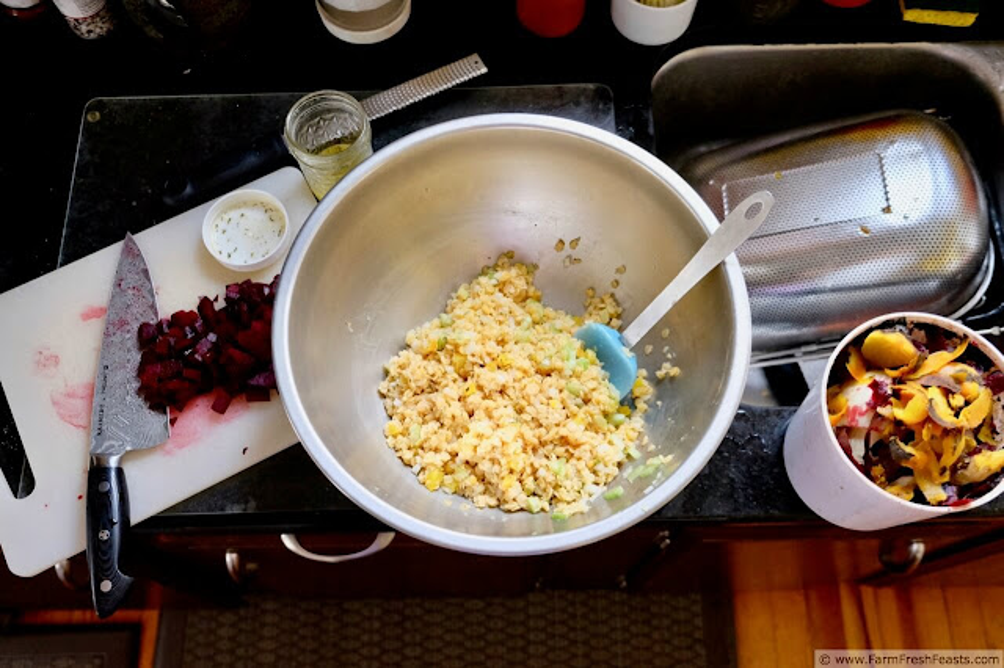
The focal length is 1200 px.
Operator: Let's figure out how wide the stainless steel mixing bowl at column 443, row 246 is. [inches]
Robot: About 15.1 inches.
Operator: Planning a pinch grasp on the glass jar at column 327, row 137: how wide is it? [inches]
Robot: About 3.0 inches.
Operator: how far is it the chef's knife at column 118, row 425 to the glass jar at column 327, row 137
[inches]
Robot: About 12.0 inches.
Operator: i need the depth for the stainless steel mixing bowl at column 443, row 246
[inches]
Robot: About 41.4 inches.
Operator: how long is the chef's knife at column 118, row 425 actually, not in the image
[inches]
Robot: About 12.3 inches.
